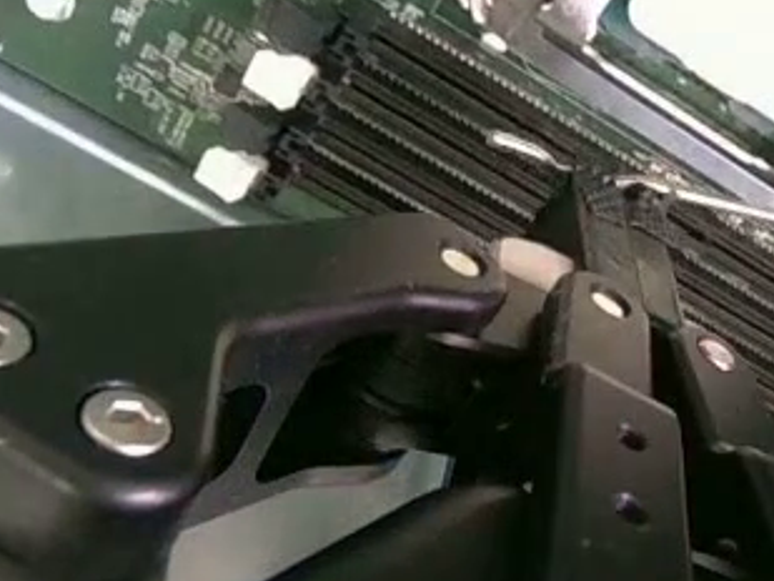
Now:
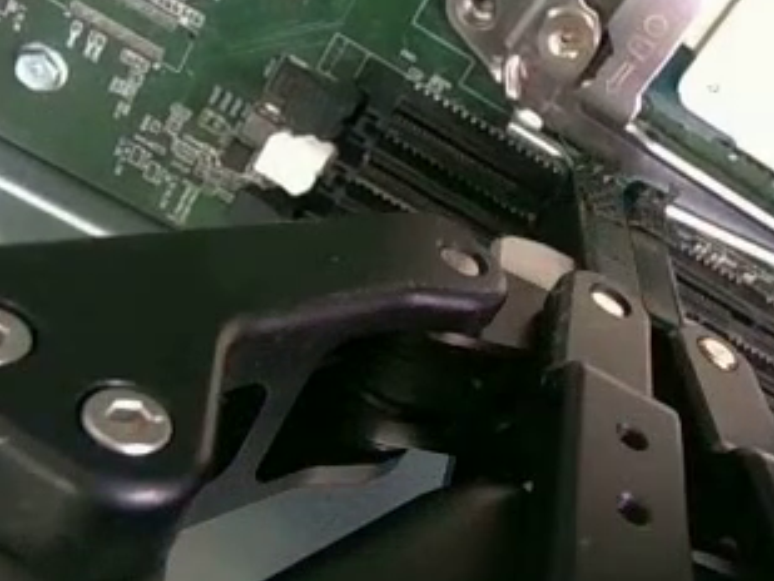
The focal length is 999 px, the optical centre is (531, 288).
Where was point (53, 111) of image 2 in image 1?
[61, 40]
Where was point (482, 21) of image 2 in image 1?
out of view
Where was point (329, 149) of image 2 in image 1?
[311, 68]
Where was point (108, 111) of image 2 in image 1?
[111, 40]
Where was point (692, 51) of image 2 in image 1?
out of view
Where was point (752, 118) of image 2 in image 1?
[696, 39]
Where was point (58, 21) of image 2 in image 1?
out of view
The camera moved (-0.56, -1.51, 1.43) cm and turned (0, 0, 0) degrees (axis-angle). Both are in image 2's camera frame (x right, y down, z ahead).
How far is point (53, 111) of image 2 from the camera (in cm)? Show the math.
Match in image 1: (61, 40)
Lens distortion: small
With the camera's turn undone = (61, 40) rotated by (0, 0, 0) degrees = (61, 40)
Parallax in y = 40 - 111 = -71 px
Pixels from centre = 40 - 288 = -248 px
Depth = (focal length * move down - pixels from centre * move ahead) / parallax = (999 * (-1.51) - (-248) * 1.43) / (-71) = (-1508.49 - (-354.64)) / (-71) = -1153.85 / (-71) = 16.3 cm
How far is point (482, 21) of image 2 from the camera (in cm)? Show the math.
Match in image 1: out of view, so can't triangulate
Depth by eye: about 14.6 cm
